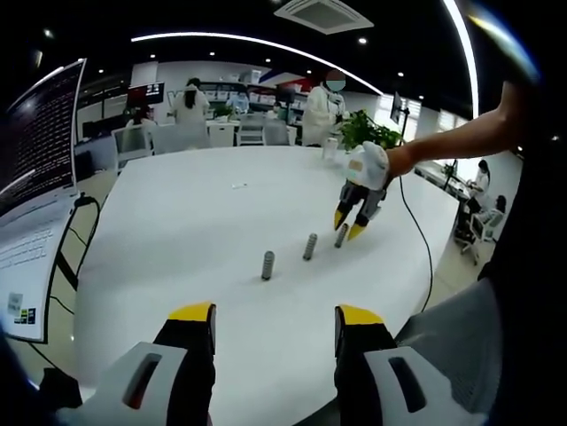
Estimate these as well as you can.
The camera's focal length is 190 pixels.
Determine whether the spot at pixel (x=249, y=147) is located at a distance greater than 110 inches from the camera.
No.
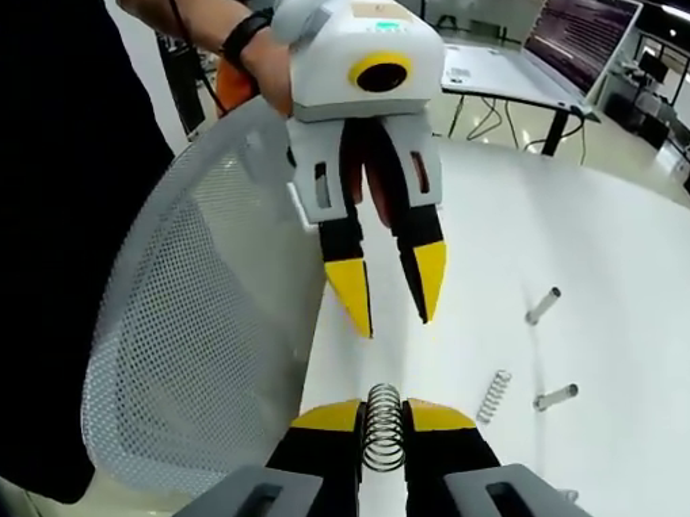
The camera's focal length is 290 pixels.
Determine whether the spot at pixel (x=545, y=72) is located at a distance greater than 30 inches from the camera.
No.
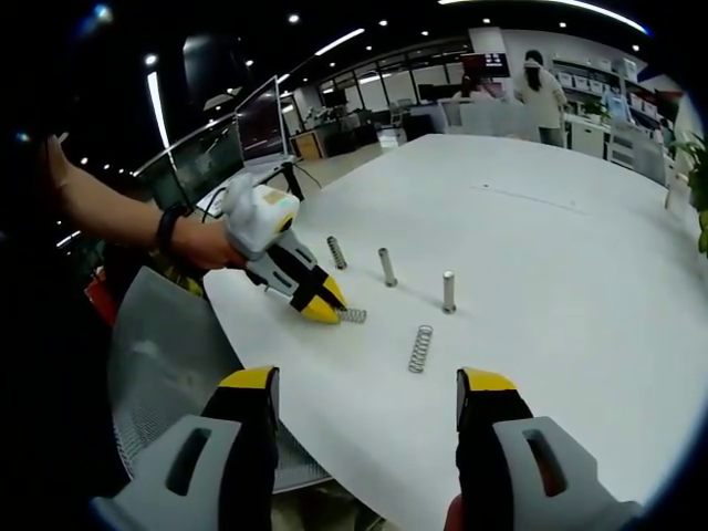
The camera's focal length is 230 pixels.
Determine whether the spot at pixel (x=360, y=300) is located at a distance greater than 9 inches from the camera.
Yes.
